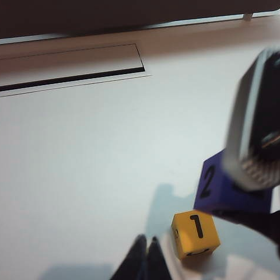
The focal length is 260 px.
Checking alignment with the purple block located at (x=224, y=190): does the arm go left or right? right
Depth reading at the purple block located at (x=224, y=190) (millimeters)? ~236 mm
